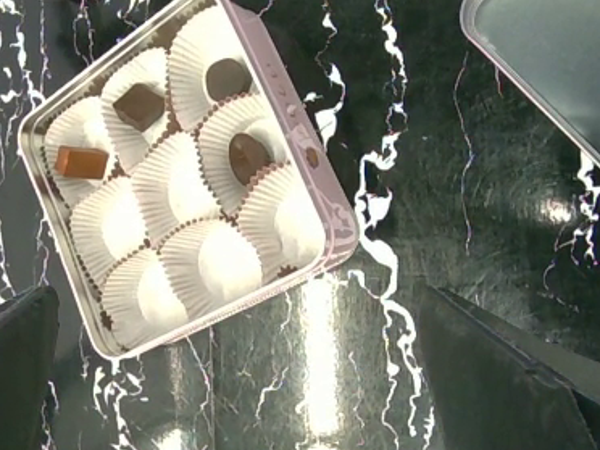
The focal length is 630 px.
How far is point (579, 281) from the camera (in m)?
0.331
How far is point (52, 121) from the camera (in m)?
0.458
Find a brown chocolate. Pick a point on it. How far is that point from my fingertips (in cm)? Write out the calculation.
Where the fingertips would meet: at (234, 302), depth ≈ 14.9 cm
Brown chocolate: at (141, 107), depth ≈ 43.5 cm
Forward = object depth − fingertip depth = 43.5 − 14.9 = 28.6 cm
Right of the fingertips ≈ -6.8 cm
Down from the fingertips ≈ -9.7 cm
Straight-line distance = √(forward² + right² + down²) = √(28.6² + (-6.8)² + (-9.7)²) = 31.0 cm
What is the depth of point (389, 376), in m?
0.381
